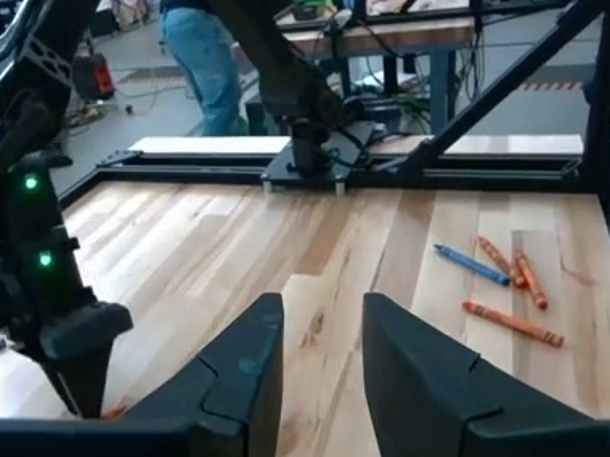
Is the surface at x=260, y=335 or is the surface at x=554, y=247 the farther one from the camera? surface at x=554, y=247
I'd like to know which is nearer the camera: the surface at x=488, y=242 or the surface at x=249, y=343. surface at x=249, y=343
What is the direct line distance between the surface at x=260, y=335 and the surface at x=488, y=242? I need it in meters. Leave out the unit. 0.531
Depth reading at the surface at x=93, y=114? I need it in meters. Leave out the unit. 4.474
